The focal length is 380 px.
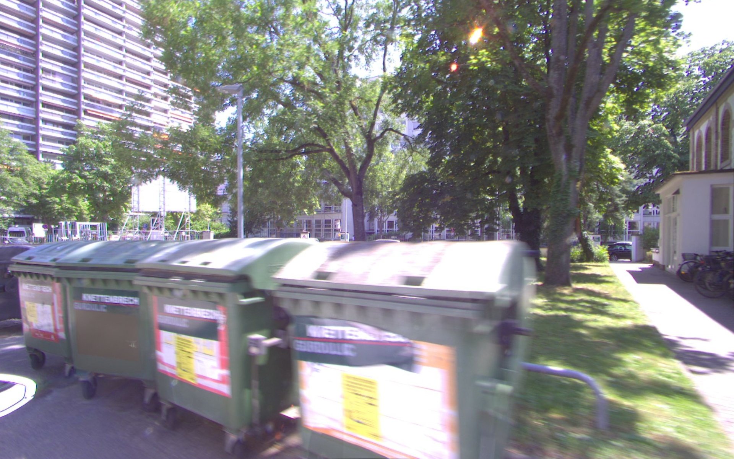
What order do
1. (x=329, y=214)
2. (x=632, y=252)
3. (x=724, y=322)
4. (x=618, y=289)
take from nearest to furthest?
(x=724, y=322), (x=618, y=289), (x=632, y=252), (x=329, y=214)

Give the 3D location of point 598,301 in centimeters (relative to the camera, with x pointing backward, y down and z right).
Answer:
(-779, 129, 479)

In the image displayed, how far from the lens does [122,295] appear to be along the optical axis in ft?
10.6

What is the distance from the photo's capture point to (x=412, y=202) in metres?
16.9

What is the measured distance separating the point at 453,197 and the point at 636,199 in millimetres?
19921

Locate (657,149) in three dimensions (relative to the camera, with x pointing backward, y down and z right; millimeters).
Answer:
(-26663, -5917, 20632)

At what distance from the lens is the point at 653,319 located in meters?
7.13

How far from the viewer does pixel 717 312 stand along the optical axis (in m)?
7.99

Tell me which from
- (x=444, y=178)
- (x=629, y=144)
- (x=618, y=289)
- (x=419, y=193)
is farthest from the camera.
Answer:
(x=629, y=144)

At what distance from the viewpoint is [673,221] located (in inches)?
638

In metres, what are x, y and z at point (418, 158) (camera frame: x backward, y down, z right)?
(-21.84, -4.36, 2.99)

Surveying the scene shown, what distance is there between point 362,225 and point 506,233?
46.8 meters

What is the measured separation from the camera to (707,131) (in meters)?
18.7

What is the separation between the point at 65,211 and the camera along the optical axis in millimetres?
50109

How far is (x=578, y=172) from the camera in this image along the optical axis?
9.36 meters

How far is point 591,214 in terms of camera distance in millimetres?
22724

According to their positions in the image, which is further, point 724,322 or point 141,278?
point 724,322

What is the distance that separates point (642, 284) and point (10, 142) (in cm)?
5270

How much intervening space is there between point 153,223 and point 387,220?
3301cm

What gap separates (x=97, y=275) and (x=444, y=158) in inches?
716

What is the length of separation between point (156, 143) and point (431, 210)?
1146cm

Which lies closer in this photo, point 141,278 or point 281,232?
point 141,278

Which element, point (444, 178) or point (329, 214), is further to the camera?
point (329, 214)
